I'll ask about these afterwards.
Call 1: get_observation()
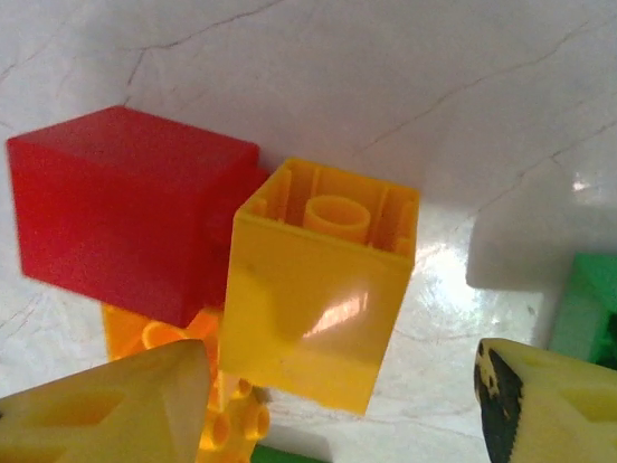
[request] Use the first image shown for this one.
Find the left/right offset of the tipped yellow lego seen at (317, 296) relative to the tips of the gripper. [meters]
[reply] It comes to 0.005 m left.
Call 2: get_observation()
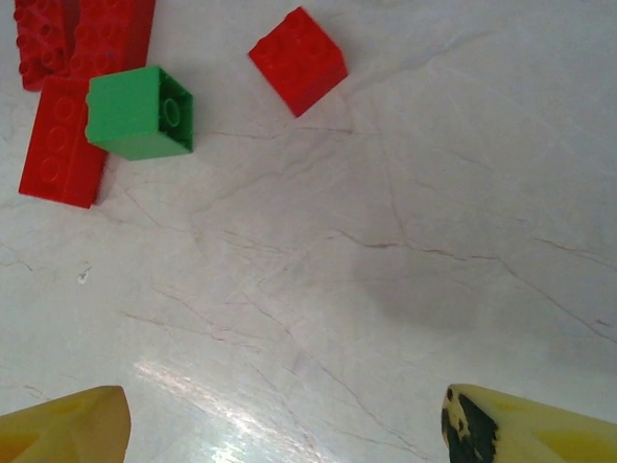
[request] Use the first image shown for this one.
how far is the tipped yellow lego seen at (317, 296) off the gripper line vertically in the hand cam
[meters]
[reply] About 0.019 m up.
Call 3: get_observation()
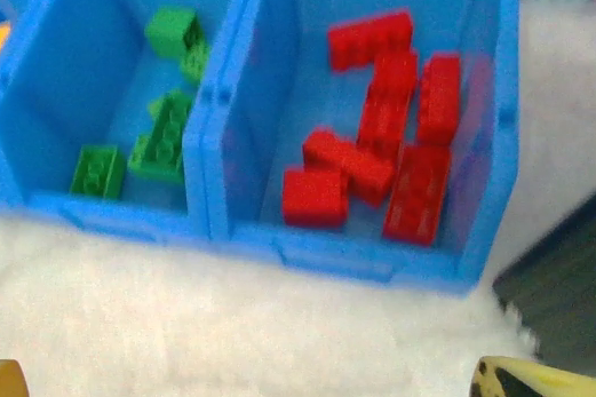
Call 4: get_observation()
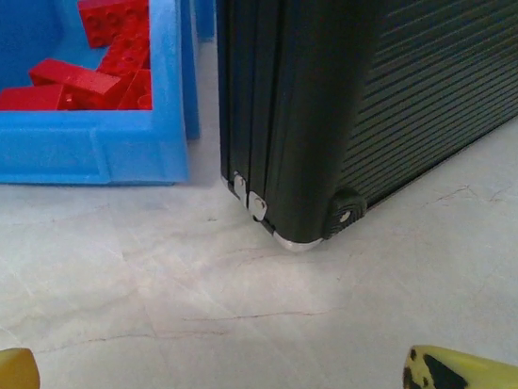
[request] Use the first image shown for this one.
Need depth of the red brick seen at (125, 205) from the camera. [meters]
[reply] 0.081 m.
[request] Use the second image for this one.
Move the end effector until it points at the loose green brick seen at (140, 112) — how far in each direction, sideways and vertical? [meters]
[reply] It needs 0.064 m left and 0.048 m up.
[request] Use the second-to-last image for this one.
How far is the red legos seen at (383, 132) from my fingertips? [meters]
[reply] Close to 0.263 m.
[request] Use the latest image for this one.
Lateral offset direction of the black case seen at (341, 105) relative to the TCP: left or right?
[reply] Should be right.
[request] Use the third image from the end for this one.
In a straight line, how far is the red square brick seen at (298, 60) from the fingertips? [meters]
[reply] Close to 0.145 m.
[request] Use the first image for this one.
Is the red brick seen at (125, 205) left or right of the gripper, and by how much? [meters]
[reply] That's 0.040 m left.
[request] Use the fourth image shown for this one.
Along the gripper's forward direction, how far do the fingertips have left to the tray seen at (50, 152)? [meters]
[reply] About 0.107 m, forward only.
